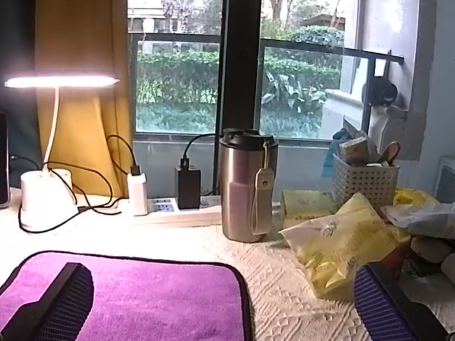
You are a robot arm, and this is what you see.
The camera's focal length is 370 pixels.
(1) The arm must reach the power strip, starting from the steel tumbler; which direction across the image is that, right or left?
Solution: left
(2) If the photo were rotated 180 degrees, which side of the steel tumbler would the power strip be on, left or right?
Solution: right
